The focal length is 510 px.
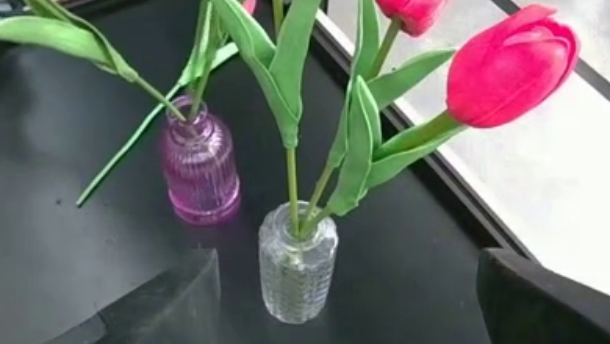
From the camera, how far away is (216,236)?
1.530 feet

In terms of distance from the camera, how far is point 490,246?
46.6cm

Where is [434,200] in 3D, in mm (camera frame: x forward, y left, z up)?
(499, -128, -29)

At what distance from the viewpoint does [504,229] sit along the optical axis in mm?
467

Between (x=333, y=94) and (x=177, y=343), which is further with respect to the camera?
(x=333, y=94)

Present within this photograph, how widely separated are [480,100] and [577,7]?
2240mm

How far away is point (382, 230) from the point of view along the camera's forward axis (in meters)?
0.479

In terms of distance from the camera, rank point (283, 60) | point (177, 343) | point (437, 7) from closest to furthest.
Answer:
point (177, 343) < point (437, 7) < point (283, 60)

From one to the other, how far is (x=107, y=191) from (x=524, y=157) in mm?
1461

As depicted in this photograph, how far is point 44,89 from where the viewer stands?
55.0 cm

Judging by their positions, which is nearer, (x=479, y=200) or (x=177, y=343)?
(x=177, y=343)

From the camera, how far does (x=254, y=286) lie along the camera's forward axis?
443mm

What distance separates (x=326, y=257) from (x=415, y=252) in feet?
0.517

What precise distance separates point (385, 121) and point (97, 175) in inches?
11.63

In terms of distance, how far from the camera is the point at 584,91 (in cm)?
179.6

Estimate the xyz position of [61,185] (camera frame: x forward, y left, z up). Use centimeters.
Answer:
(48.8, 23.3, -1.3)

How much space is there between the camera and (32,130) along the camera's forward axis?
520mm

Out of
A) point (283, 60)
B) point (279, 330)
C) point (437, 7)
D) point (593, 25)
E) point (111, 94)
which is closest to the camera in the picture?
point (437, 7)

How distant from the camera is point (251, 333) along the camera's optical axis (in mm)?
421

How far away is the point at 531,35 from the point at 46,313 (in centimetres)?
42.2

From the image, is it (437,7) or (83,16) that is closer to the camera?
(437,7)

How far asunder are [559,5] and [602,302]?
2.300 m

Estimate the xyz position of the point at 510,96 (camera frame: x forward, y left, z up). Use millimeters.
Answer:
(159, -65, 24)
